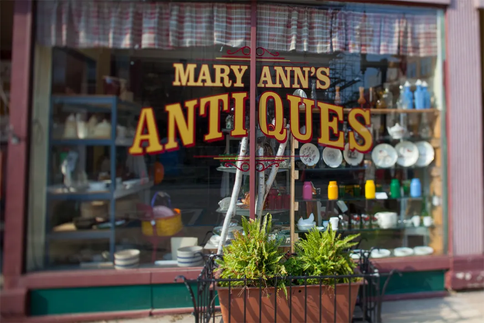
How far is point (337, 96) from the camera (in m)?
4.227
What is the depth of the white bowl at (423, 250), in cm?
434.8
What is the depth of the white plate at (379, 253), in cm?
428.9
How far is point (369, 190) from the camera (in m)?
4.422
